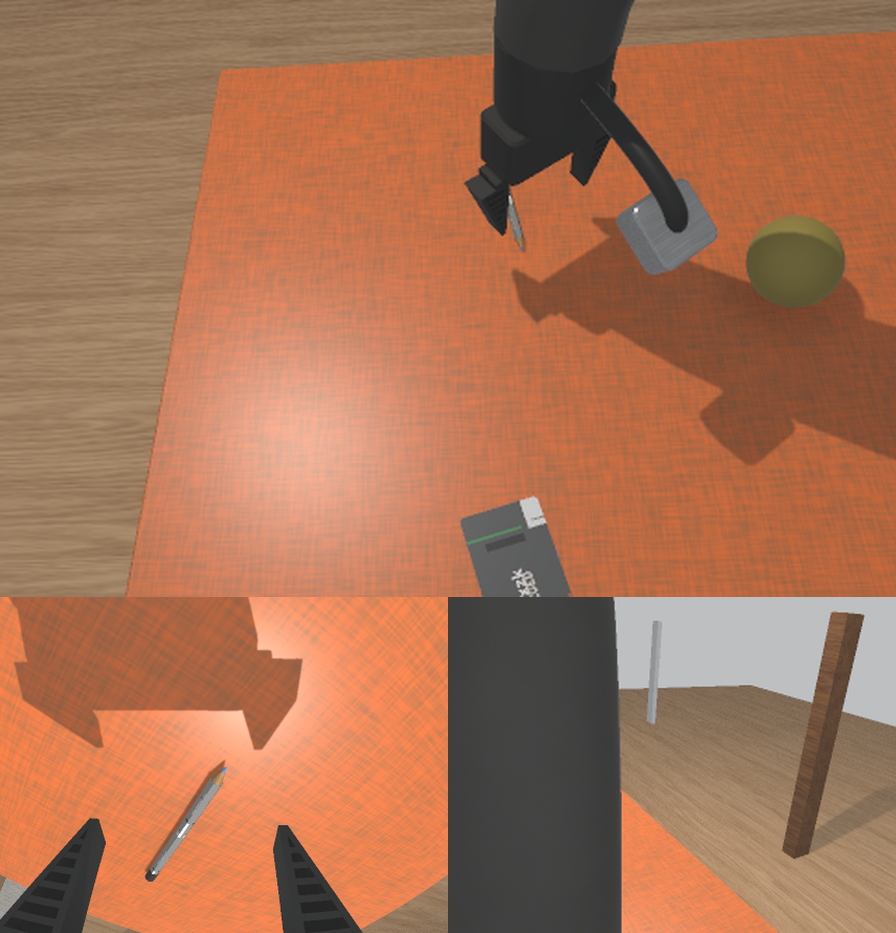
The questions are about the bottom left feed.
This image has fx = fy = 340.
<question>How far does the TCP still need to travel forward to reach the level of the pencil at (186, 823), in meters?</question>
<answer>0.040 meters</answer>
